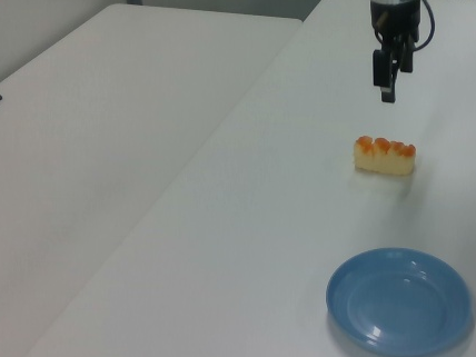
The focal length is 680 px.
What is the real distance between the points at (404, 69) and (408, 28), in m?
0.141
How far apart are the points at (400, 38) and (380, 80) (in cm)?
7.5
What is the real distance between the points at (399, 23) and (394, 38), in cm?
2.7
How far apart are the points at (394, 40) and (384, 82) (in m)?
0.066
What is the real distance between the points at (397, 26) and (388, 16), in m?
0.021
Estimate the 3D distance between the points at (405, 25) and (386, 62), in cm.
6.2
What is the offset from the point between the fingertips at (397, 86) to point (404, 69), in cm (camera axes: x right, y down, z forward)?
1.6, -3.2, 2.7
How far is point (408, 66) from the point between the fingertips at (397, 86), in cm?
4.6
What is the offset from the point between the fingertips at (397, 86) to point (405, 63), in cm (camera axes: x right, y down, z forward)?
1.6, -4.0, 1.9
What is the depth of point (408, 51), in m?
1.131
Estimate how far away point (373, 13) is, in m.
1.030
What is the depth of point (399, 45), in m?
1.055
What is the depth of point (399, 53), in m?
1.055
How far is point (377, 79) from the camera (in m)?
1.052
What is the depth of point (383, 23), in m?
1.023
